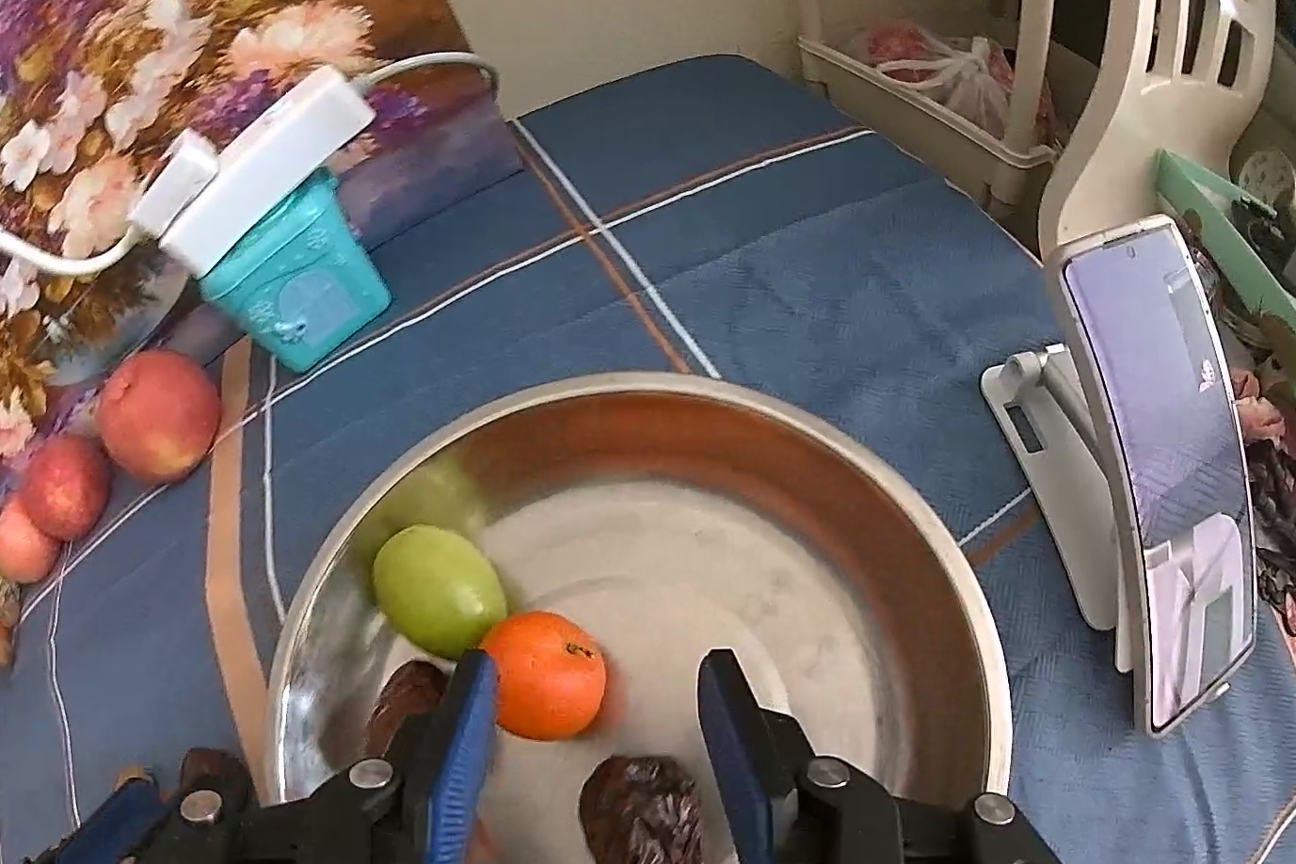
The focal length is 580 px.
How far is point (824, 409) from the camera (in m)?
0.19
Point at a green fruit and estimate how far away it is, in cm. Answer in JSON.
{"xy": [441, 594], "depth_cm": 17.1}
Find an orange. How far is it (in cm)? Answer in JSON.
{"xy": [551, 666], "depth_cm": 15.5}
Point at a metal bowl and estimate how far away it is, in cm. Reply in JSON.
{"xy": [687, 518], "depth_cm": 18.8}
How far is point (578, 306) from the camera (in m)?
0.24
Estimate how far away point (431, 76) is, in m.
0.24
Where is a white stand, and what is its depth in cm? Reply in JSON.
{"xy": [1037, 403], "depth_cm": 17.0}
